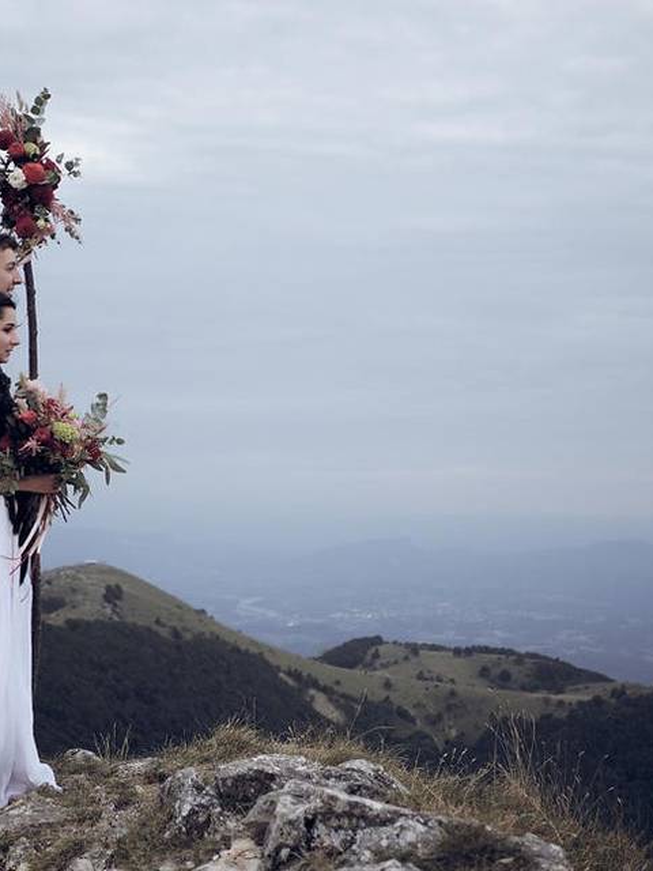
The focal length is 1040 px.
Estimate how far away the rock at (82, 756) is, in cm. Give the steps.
Endpoints: (63, 756), (102, 759)
True span ≈ 32.2 cm
Apparent span = √((102 − 63)² + (759 − 756)²) = 39 px
Depth = focal length × true span ÷ apparent span = 1040 × 32.2 ÷ 39 = 858.7 cm
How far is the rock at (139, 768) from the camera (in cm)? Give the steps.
Endpoints: (116, 771), (157, 766)
True span ≈ 30.2 cm
Apparent span = √((157 − 116)² + (771 − 766)²) = 41 px
Depth = focal length × true span ÷ apparent span = 1040 × 30.2 ÷ 41 = 766.0 cm
